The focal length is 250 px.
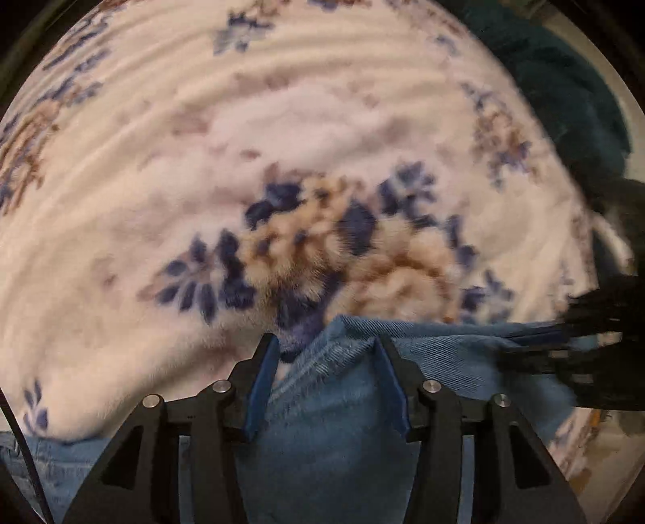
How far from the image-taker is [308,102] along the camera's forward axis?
0.133m

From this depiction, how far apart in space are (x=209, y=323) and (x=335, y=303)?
61 millimetres

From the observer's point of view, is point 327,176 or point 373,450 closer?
point 373,450

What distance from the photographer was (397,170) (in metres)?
0.144

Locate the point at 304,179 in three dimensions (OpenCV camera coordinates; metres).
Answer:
(-0.012, -0.050, 0.121)

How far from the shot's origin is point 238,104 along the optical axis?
0.119 m

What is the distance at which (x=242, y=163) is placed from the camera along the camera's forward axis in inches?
4.44

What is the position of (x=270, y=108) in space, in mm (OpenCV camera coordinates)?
(-35, -102, 124)

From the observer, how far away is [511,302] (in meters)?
0.168

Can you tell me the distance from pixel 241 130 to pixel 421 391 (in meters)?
0.152

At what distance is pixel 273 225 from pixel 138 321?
0.080m

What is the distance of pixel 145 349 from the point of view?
0.085m

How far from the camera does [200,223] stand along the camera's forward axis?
4.03 inches

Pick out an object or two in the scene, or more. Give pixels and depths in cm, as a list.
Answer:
- blue denim pants (331, 435): 10.0 cm

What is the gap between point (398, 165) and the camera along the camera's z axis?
0.474 ft

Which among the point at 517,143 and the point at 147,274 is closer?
the point at 147,274

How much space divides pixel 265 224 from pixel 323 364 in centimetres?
7.1

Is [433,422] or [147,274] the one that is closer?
[433,422]
